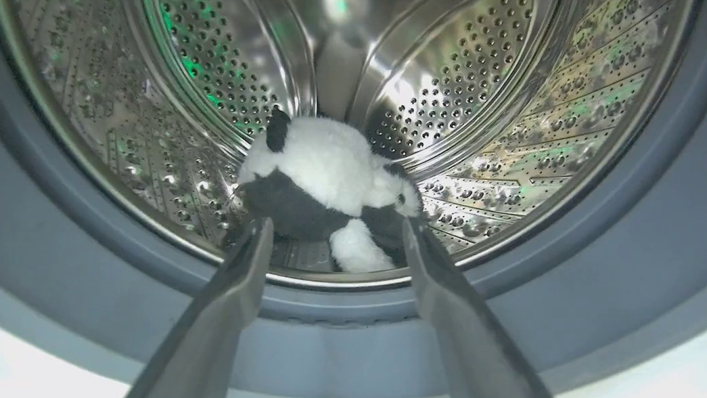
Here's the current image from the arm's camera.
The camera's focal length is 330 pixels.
1. Work out whether the plush toy at (x=327, y=182) or the grey gasket at (x=36, y=230) is the more distant one.
the plush toy
2. From the camera's point of view, is the point at (x=484, y=261) more than 10 inches away?
no
3. For this image, determine the depth of the point at (x=580, y=303).
around 6 inches
4. Please compute the straight-line distance between the grey gasket at (x=36, y=230) and the plush toy at (x=327, y=182).
around 9 inches
5. Which one is more in the foreground, the point at (x=383, y=361) or the point at (x=648, y=345)?
the point at (x=648, y=345)
